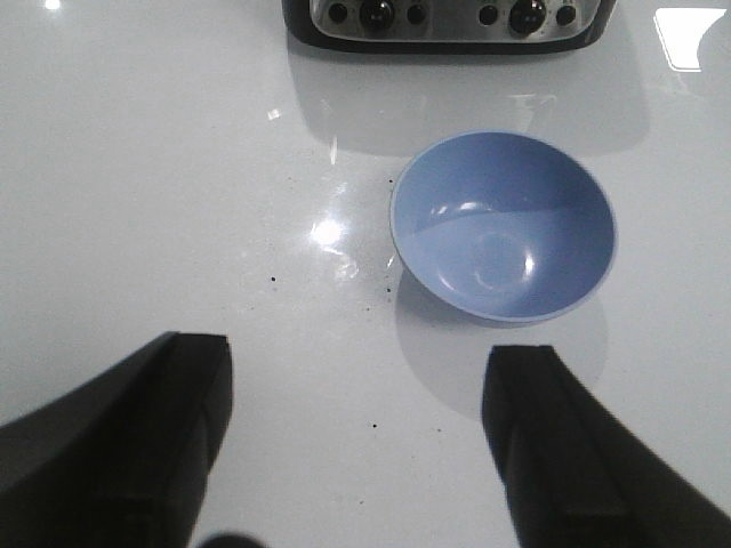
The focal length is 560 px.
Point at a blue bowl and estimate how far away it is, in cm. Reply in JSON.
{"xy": [504, 223], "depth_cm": 39.6}
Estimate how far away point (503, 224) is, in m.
0.396
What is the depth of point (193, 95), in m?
0.457
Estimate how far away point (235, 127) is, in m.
0.441
